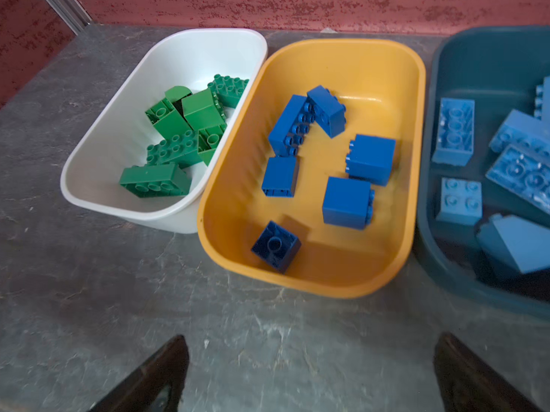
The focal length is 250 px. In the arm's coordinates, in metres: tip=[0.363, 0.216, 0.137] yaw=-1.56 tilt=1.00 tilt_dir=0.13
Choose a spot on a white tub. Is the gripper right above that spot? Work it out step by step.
White tub: pixel (108, 144)
Where the gripper would land: (334, 356)
Offset right in the image ~ -0.235 m
Offset up in the image ~ 0.196 m
Image right, in the arm's axes = (cos(yaw), sin(yaw)) = (cos(-1.56), sin(-1.56)) = (0.011, -1.000)
Image up, in the arm's axes = (-sin(yaw), cos(yaw)) = (1.000, 0.011)
Move = offset right * image right + offset up * image up = -0.235 * (0.011, -1.000) + 0.196 * (1.000, 0.011) = (0.193, 0.237) m
New position = tip + move = (0.363, 0.216) + (0.193, 0.237) = (0.556, 0.453) m
Length of the move = sqrt(0.193**2 + 0.237**2) = 0.306 m
Lined up (within 0.02 m)? 0.306 >= 0.02, so no
